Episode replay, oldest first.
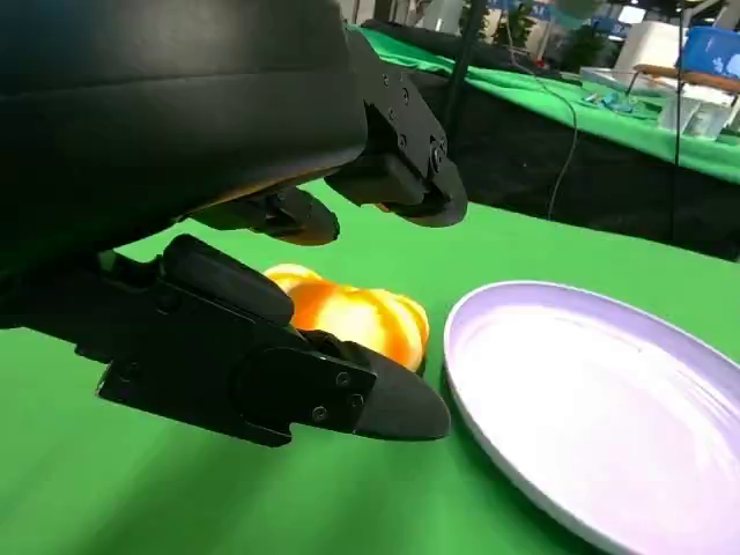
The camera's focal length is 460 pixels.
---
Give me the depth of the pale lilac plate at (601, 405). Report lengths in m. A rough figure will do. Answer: 0.25 metres
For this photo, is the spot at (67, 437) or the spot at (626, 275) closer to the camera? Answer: the spot at (67, 437)
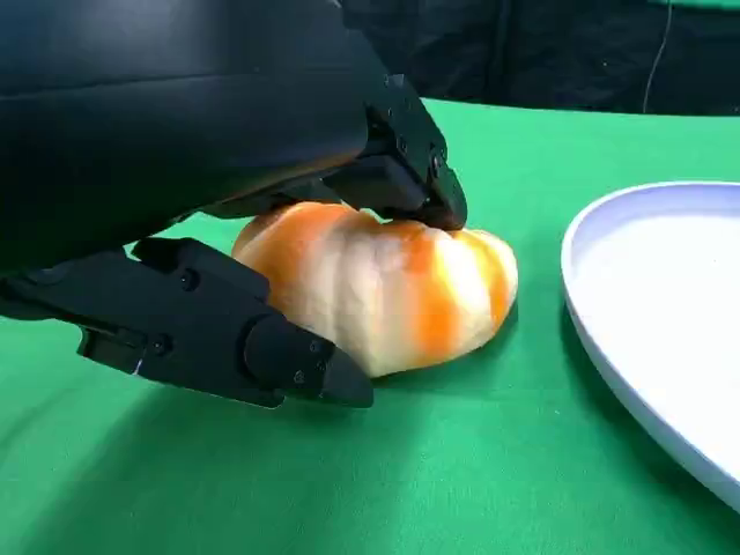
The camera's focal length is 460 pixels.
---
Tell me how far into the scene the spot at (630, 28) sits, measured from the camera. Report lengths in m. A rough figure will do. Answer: 0.66 metres
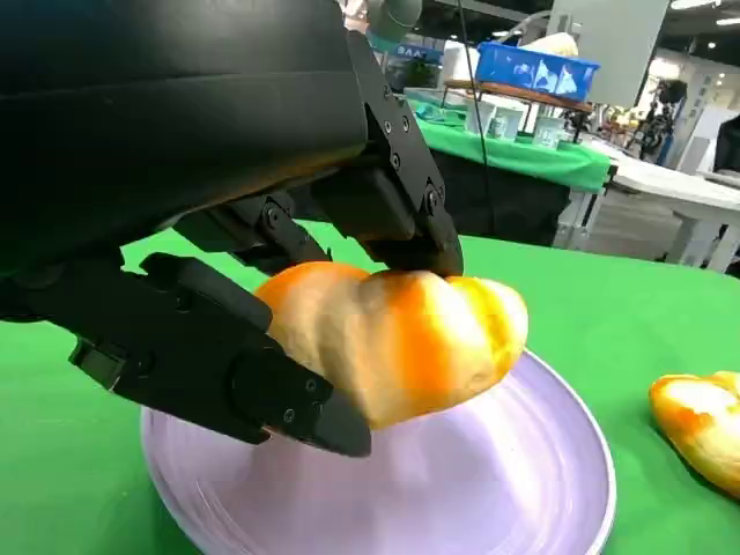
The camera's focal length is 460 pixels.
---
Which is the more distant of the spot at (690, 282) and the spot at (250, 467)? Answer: the spot at (690, 282)
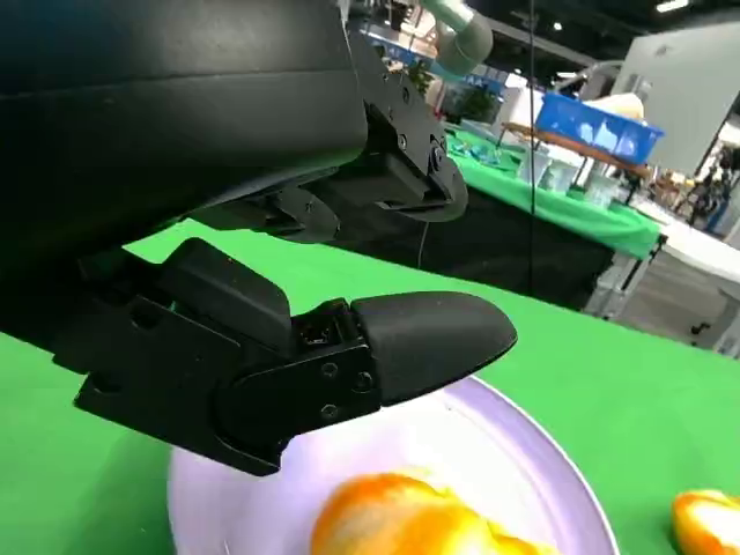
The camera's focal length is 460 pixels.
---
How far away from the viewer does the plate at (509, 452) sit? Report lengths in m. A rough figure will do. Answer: 0.25 metres
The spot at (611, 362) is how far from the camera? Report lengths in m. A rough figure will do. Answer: 0.45 metres
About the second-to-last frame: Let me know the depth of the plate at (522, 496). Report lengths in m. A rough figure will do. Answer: 0.19 metres
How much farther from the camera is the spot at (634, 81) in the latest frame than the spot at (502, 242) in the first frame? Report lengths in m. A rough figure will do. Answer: 0.88 metres
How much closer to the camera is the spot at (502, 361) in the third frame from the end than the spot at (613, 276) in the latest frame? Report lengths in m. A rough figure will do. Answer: 0.74 metres
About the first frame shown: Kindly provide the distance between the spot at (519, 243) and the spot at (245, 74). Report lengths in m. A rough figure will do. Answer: 0.41 metres
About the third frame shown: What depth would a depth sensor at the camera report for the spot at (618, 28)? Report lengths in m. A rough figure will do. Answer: 1.13 metres
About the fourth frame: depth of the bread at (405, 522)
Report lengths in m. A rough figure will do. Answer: 0.14 metres
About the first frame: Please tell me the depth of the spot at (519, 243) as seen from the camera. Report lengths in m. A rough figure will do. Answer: 0.45 metres
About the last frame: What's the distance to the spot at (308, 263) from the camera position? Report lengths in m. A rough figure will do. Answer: 0.44 metres
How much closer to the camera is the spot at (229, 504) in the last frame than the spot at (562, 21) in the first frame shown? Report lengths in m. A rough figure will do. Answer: 1.23 metres
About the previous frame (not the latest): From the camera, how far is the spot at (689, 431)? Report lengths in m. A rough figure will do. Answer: 0.22 metres
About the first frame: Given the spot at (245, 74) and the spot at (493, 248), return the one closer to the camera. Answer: the spot at (245, 74)
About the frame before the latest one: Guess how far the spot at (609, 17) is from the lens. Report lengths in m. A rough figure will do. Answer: 1.15 metres
